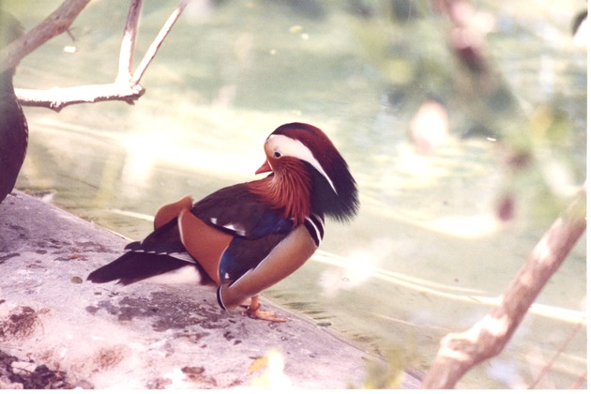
Looking at this photo, what's the depth of the mandarin duck at x=249, y=224? Use meters.
Roughly 1.31 metres from the viewpoint.
Say the depth of the spot at pixel x=430, y=260. Use meters.
Depth: 1.40 metres.
How far into the scene is the spot at pixel x=329, y=59, counting from the camera? Use meters.
1.38 metres.
Depth to the spot at pixel x=167, y=280, please. Use meters.
Around 1.32 metres.
Where along the depth axis is the spot at pixel x=208, y=11, counting from the camera? Use meters.
Roughly 1.37 metres.
How far is it from the spot at pixel x=167, y=280 over to the mandarin duck at x=249, y=224? Use meters.
About 0.12 metres, straight-line.
